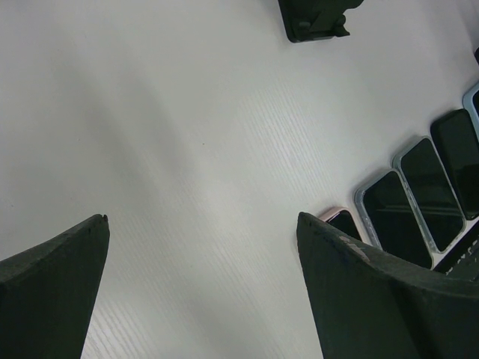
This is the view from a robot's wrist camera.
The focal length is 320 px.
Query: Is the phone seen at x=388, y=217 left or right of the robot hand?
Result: right
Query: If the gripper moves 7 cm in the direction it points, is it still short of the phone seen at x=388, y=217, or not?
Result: yes
